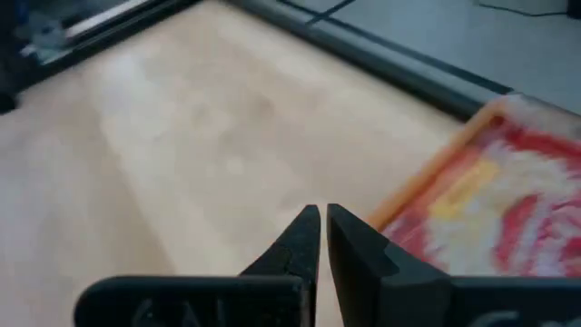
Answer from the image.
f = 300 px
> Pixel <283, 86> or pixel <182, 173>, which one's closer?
Pixel <182, 173>.
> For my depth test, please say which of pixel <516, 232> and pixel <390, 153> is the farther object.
Pixel <390, 153>.
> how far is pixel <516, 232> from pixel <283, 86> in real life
Roughly 11.0 inches.
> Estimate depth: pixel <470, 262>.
Roughly 6.2 inches.
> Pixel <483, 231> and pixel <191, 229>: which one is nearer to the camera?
Pixel <483, 231>.
